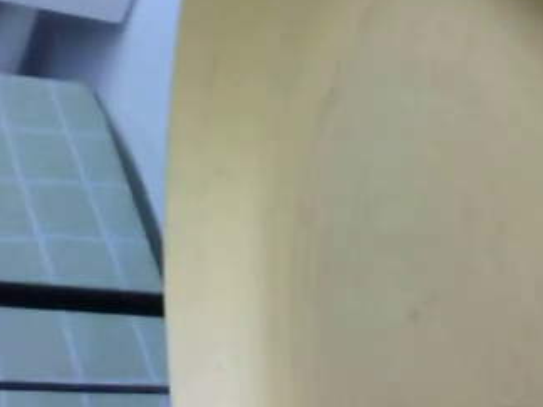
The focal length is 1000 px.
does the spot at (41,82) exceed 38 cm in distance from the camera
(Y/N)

Y

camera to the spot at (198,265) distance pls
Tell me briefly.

Looks like 21.1 cm.

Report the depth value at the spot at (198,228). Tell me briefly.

Its depth is about 21.0 cm.

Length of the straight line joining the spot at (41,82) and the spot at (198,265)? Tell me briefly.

Just about 35.7 cm.

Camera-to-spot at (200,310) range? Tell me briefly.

Approximately 21.1 cm.

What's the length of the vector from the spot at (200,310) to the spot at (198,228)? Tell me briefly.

Estimated: 1.7 cm.

